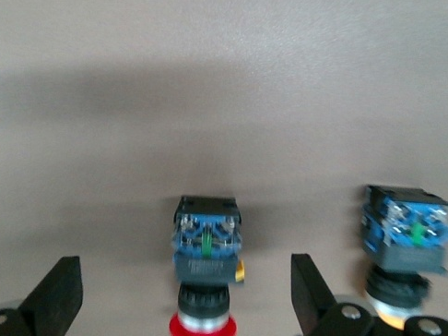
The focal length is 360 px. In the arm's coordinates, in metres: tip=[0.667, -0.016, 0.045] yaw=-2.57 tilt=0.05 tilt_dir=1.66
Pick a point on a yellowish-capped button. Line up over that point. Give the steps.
Yellowish-capped button: at (406, 254)
Where the gripper would land: (188, 242)
Error right in the image ≈ 0.112 m
Error up in the image ≈ -0.008 m
Image right, in the arm's axes = (cos(yaw), sin(yaw)) = (cos(-2.57), sin(-2.57)) = (-0.841, -0.541)
Image up, in the arm's axes = (-sin(yaw), cos(yaw)) = (0.541, -0.841)
Move = error right × image right + error up × image up = 0.112 × (-0.841, -0.541) + (-0.008) × (0.541, -0.841) = (-0.099, -0.054) m
New position = tip + move = (0.667, -0.016) + (-0.099, -0.054) = (0.568, -0.070) m
Length of the move = √((-0.099)² + (-0.054)²) = 0.113 m
Already lined up (within 0.02 m)? 0.113 ≥ 0.02, so no
